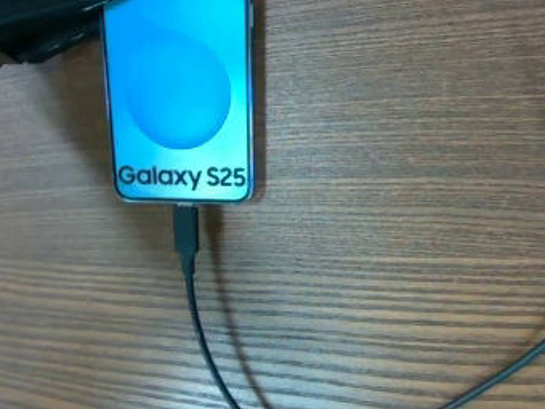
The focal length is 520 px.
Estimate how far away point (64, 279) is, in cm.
31.8
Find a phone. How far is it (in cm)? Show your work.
Pixel: (177, 26)
Endpoints: (108, 95), (252, 93)
Apparent span = √((252 − 108)² + (95 − 93)²) = 144 px
True span ≈ 6.8 cm
Distance from the camera = focal length × true span ÷ apparent span = 520 × 6.8 ÷ 144 = 24.6 cm
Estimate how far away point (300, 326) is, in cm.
26.3
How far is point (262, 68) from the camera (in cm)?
24.1
